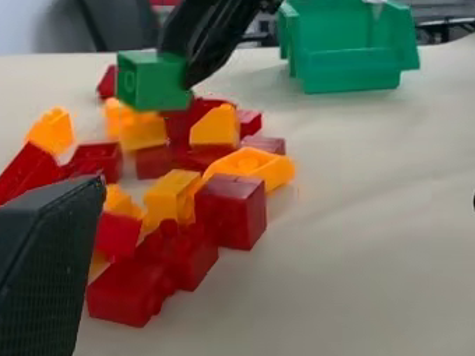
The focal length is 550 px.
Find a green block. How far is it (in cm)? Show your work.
Position in the image: (148, 77)
Edges: (118, 80), (182, 80)
Size in the image = 182 - 118 = 64 px
Real size: about 4.1 cm
Distance from the camera = focal length * real size / size in the image = 550 * 4.1 / 64 = 35.2 cm
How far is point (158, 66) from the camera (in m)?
0.34
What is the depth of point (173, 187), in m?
0.30
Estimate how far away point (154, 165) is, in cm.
37.5
